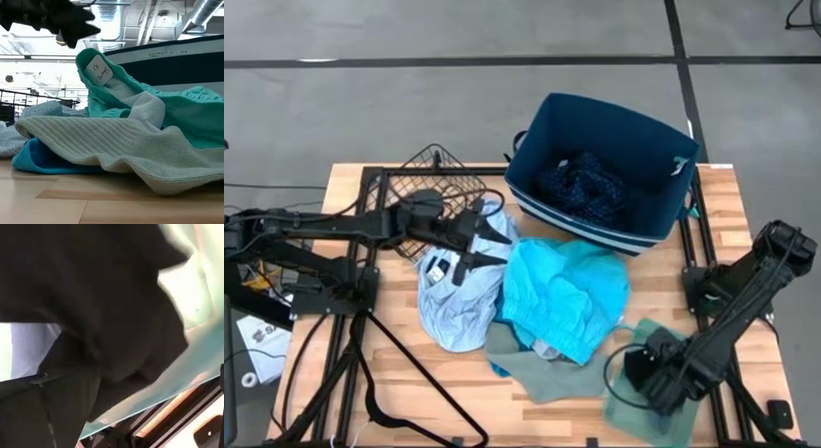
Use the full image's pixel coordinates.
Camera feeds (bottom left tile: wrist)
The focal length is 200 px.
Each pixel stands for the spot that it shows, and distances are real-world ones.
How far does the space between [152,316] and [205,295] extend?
0.271 ft

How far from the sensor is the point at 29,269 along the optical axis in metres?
0.108

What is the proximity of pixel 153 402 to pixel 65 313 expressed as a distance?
0.357 ft

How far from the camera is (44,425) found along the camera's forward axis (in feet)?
0.219

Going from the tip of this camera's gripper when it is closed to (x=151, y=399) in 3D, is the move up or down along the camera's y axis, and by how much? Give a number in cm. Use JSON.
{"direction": "down", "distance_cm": 3.7}

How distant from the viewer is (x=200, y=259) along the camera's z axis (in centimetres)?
17.3

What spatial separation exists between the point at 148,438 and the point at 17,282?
0.269 metres

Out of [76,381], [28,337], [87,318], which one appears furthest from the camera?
[28,337]

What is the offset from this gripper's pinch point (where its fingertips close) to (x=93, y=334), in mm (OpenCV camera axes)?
(-38, -20, 21)

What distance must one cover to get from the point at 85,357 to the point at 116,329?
0.026m

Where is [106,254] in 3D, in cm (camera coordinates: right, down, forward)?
(-0.3, -4.8, 12.0)

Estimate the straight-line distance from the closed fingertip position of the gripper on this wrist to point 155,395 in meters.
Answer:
0.083

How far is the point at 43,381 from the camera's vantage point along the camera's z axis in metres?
0.072

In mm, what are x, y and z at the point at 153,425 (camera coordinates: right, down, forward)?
(58, 125, 276)

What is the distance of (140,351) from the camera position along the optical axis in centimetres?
14.1

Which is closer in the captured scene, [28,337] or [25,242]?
[25,242]

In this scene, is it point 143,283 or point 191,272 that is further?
point 191,272

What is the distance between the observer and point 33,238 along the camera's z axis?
10.3 centimetres

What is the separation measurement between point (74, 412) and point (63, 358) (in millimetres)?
53

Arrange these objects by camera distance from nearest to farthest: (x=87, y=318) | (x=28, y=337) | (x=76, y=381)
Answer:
1. (x=76, y=381)
2. (x=87, y=318)
3. (x=28, y=337)

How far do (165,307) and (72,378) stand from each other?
0.091 m

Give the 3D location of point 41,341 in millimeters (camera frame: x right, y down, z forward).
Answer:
(-55, 4, 170)

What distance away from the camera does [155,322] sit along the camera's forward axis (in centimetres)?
14.3

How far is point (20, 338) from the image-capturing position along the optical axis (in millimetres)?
170

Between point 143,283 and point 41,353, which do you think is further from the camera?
point 41,353

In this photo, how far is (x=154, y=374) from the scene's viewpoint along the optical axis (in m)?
0.159

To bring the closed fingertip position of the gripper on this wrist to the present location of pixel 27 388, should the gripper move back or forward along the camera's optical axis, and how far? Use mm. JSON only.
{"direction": "back", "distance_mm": 42}
